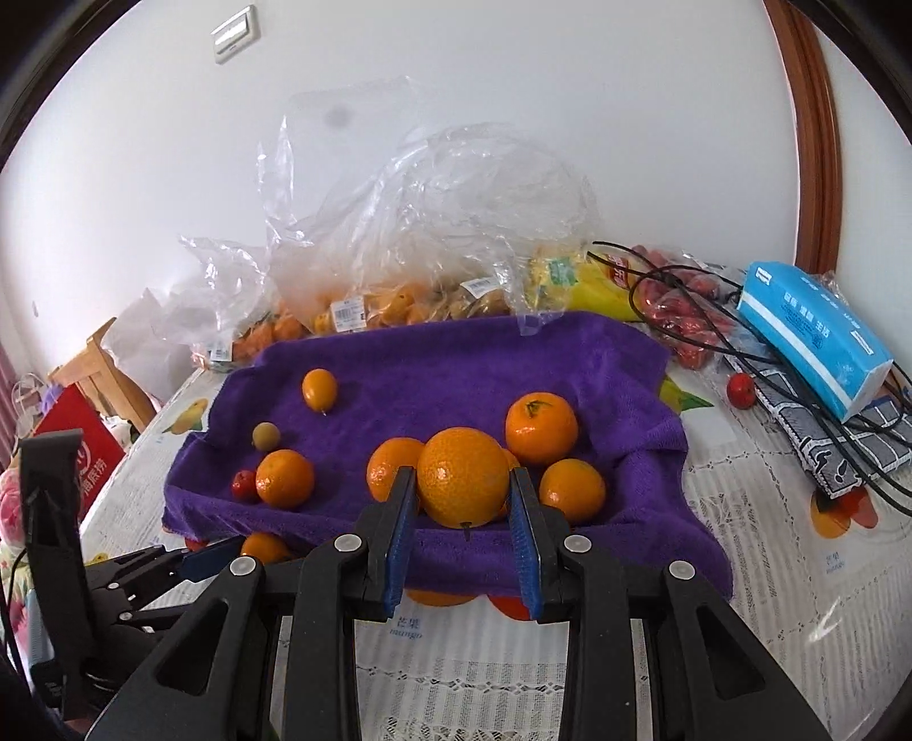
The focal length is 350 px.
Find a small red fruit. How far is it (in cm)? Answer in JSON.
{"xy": [742, 392], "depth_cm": 20.4}
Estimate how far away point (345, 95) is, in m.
0.29
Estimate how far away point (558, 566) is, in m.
0.07
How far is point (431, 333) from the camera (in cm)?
31.5
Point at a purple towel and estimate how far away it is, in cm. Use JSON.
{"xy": [416, 382], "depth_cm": 30.4}
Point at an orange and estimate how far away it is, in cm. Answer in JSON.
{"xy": [542, 428], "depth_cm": 18.9}
